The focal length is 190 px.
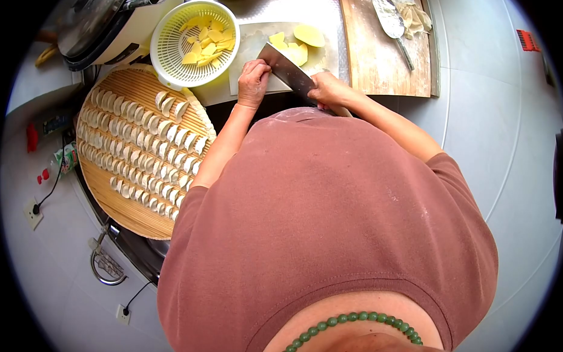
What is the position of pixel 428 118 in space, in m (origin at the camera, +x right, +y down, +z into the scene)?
(0.582, -0.230, 0.540)

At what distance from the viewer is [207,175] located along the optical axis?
33.4cm

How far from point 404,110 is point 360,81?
1.366 feet

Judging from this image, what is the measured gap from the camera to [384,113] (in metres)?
0.293

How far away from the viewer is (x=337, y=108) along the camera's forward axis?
39.7cm

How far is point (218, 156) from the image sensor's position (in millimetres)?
358

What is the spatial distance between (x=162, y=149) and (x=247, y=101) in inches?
10.57

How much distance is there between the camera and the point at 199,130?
17.29 inches

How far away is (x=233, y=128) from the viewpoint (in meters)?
0.390

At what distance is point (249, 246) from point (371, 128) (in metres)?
0.191

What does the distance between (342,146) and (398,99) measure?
29.83 inches

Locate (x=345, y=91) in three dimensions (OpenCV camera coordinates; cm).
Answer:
(12.2, -16.2, 31.8)

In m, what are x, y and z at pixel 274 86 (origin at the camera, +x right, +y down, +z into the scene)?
(-0.020, -0.235, 0.448)

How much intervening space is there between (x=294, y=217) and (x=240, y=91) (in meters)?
0.338

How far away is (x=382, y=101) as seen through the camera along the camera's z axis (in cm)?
74.0

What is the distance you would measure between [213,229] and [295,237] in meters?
0.095

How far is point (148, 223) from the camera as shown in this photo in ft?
1.804

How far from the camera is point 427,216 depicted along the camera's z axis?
0.439ft
